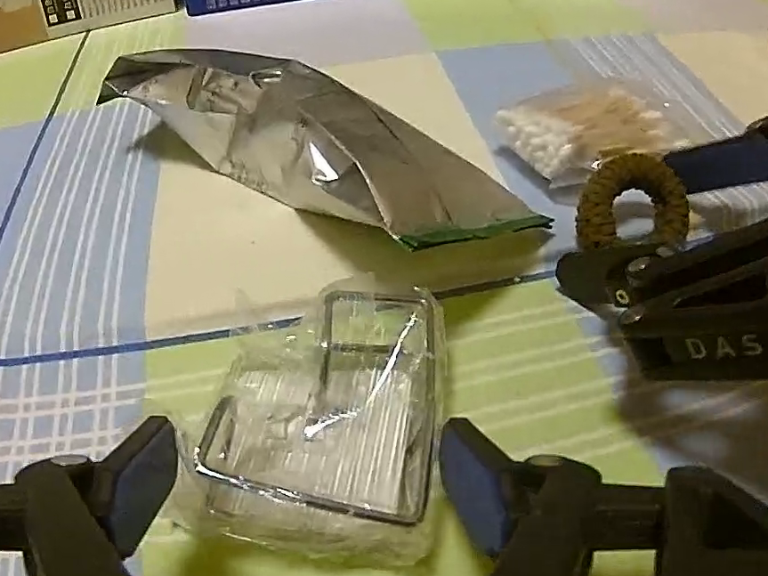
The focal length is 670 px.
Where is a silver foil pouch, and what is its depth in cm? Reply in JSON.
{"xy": [272, 124], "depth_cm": 23.0}
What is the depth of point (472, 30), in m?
0.371
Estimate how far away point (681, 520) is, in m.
0.076
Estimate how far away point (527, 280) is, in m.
0.227
